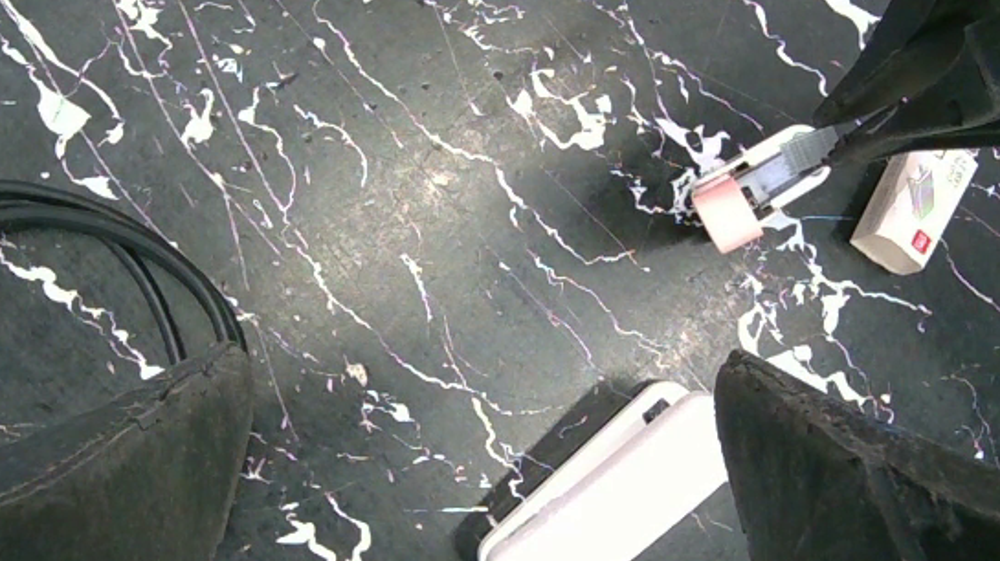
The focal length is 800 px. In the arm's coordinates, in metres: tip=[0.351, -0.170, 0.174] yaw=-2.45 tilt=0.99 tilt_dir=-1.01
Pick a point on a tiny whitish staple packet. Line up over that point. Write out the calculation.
Tiny whitish staple packet: at (927, 176)
Where the gripper would land: (407, 354)
Offset right in the picture ≈ 0.211 m
Offset up in the picture ≈ 0.073 m
Picture right, in the arm's axes = (cos(yaw), sin(yaw)) = (cos(-2.45), sin(-2.45)) = (-0.770, -0.638)
Picture up, in the arm's axes = (-sin(yaw), cos(yaw)) = (0.638, -0.770)
Move = offset right × picture right + offset up × picture up = 0.211 × (-0.770, -0.638) + 0.073 × (0.638, -0.770) = (-0.116, -0.191) m
Target = tip + move = (0.351, -0.170) + (-0.116, -0.191) = (0.235, -0.361) m
Length of the move = √((-0.116)² + (-0.191)²) = 0.223 m
Already lined up (within 0.02 m)? 0.223 ≥ 0.02, so no
